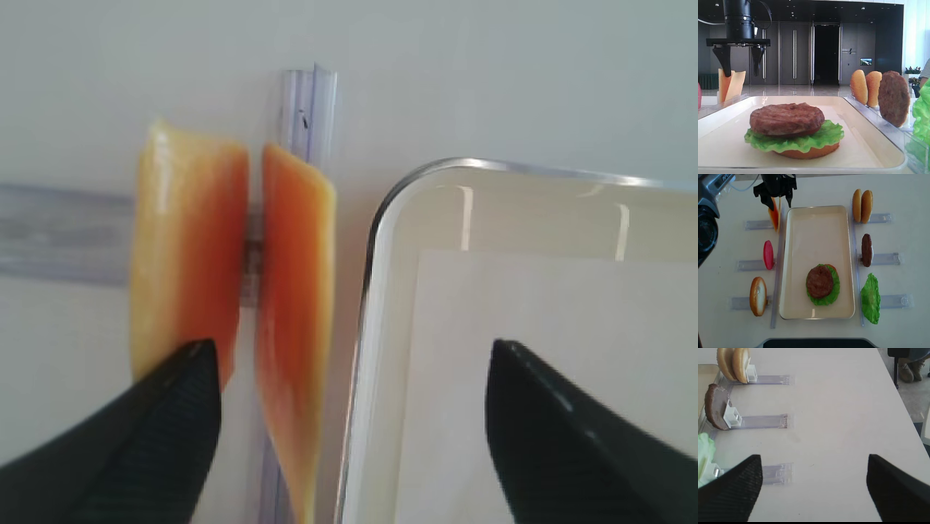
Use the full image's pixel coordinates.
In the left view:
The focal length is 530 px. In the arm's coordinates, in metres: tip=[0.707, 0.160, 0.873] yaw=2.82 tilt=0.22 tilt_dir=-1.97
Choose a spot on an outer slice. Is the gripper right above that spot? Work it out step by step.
Outer slice: at (187, 273)
Where the gripper would land: (347, 278)
Offset right in the image ≈ -0.036 m
Offset up in the image ≈ 0.021 m
Image right, in the arm's axes = (cos(yaw), sin(yaw)) = (cos(2.82), sin(2.82)) = (-0.949, 0.316)
Image up, in the arm's axes = (-sin(yaw), cos(yaw)) = (-0.316, -0.949)
Move = offset right × image right + offset up × image up = -0.036 × (-0.949, 0.316) + 0.021 × (-0.316, -0.949) = (0.028, -0.031) m
Target = tip + move = (0.707, 0.160) + (0.028, -0.031) = (0.735, 0.129) m
Distance to move = √(0.028² + (-0.031)²) = 0.042 m
Lined up (within 0.02 m)? 0.042 ≥ 0.02, so no
